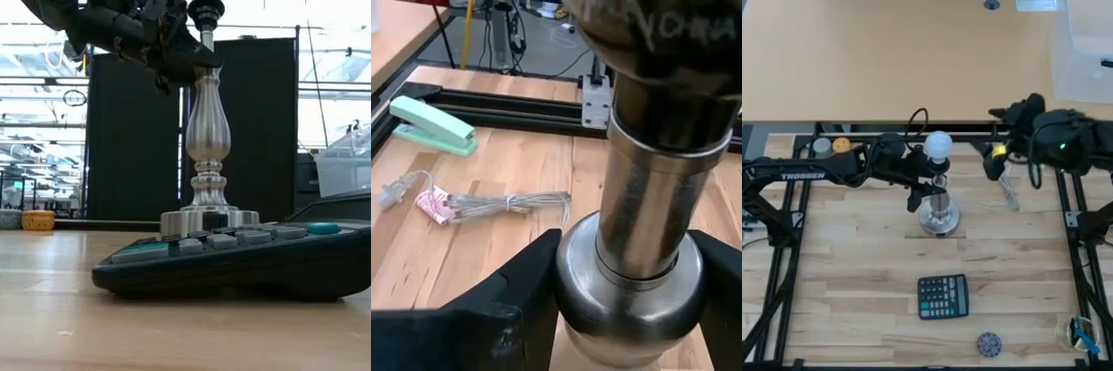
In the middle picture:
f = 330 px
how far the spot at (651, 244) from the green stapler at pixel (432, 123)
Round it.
~41 centimeters

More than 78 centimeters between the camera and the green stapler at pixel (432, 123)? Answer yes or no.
No

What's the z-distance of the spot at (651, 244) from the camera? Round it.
Estimated at 7 centimeters.

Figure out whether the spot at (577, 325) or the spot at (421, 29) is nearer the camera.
The spot at (577, 325) is in front.

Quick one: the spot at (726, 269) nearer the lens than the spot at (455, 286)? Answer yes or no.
Yes

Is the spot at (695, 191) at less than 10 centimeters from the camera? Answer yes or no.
Yes

